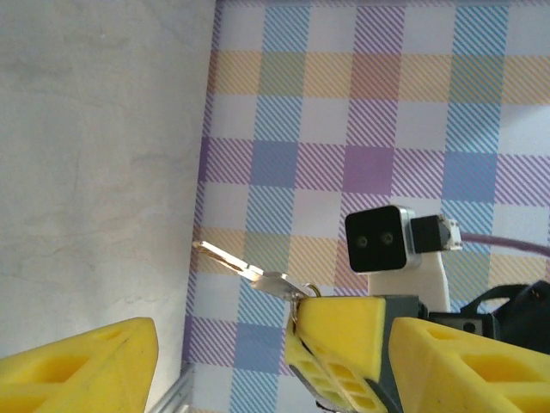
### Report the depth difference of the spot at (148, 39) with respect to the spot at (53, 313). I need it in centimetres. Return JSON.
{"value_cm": 10.7}

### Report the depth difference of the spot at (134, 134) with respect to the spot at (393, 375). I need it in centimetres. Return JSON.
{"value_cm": 23.9}

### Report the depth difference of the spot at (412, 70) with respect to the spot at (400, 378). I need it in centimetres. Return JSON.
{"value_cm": 52.8}

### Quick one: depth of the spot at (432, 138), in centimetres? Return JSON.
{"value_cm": 60.7}

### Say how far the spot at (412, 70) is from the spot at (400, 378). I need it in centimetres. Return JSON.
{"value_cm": 64.6}

